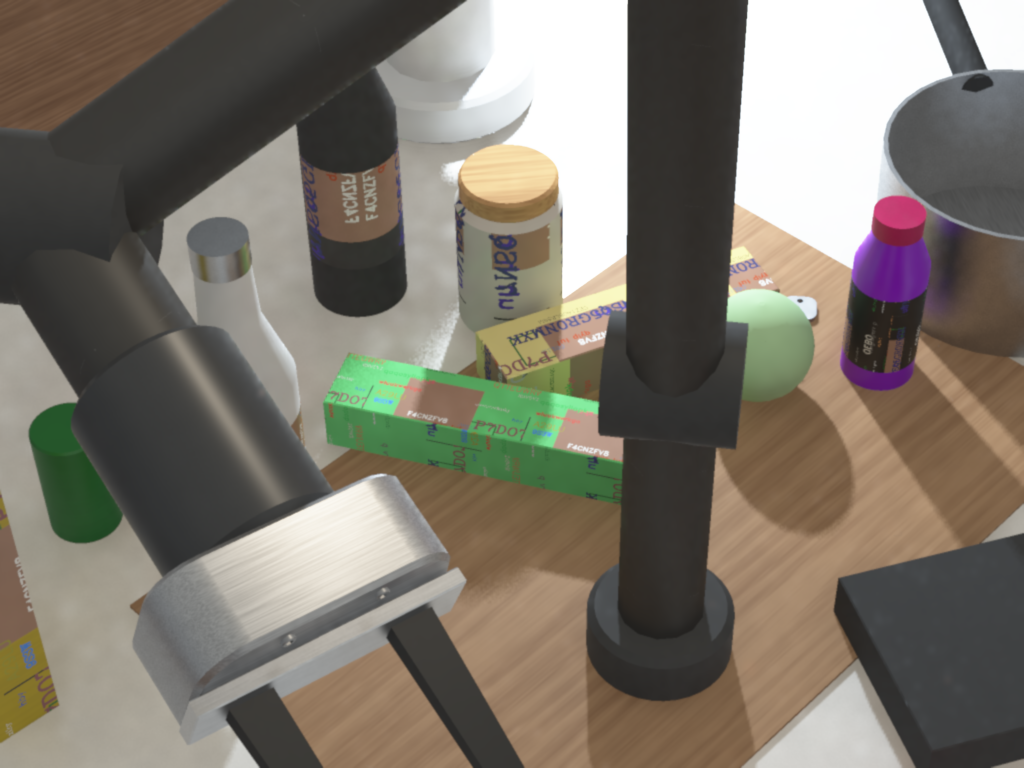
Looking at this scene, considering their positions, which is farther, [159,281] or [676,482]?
[676,482]

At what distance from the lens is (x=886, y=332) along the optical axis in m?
1.213

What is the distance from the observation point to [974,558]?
3.648 feet

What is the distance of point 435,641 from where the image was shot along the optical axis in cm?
65.0

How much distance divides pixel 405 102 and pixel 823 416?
1.237ft

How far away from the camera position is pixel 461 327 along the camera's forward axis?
1295mm

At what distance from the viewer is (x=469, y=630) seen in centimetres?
111.9

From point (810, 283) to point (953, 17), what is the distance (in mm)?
202

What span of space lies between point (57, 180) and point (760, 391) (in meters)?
0.614

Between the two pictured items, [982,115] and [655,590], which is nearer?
[655,590]

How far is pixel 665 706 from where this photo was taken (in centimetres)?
108.1

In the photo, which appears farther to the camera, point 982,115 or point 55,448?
point 982,115

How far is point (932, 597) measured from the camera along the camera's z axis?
3.585 ft

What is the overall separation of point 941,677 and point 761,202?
1.396 feet

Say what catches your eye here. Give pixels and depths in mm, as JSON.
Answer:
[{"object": "bottle", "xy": [887, 297], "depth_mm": 1194}, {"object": "jar", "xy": [508, 235], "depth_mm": 1212}]

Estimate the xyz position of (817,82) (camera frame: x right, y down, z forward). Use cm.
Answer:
(21.8, -21.5, 147.4)

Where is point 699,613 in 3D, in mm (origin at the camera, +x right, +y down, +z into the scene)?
(97, 119, 1071)

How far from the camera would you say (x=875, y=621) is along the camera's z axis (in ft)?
3.549
